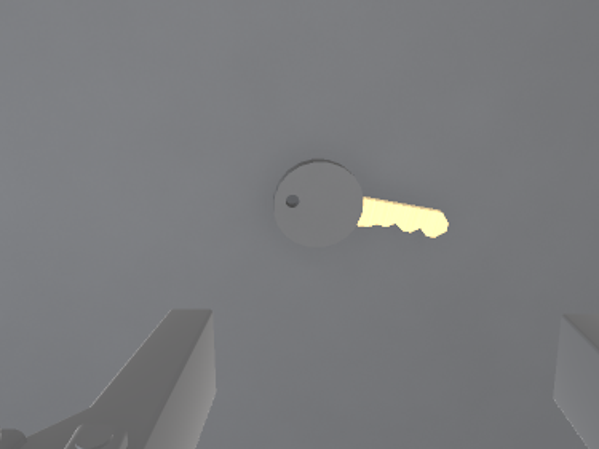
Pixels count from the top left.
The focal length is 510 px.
### What is the range offset of the spot at (323,432) behind the key seen at (339,206)?
about 3.6cm

### Estimate how far the spot at (588,210) lies from the key seen at (339,206) in the physical scene.
about 8.4cm

### Depth to the spot at (438,136), please.
about 14.9cm

### How far away does the spot at (18,152) sit from the point where this was shot?
about 13.9cm

### Say which is nearer to the lens: the spot at (104,160) or the spot at (371,313).
the spot at (104,160)

### depth of the spot at (210,152)
about 14.4cm

### Range to the spot at (588,210)?
about 16.4cm

